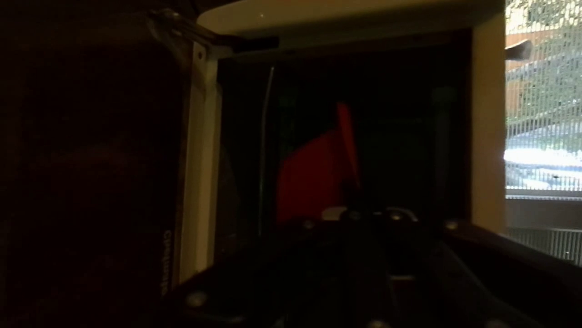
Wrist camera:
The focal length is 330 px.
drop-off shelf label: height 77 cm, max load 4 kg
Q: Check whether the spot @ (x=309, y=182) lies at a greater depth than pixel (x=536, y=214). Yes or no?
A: No.
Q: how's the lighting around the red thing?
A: very dark and dim
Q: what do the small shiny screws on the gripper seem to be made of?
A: metal
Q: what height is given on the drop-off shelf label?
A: the label gives a height of 77 cm.
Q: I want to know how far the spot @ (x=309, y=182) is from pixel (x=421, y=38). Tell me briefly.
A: It comes to 4.0 in.
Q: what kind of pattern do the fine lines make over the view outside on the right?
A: stripes
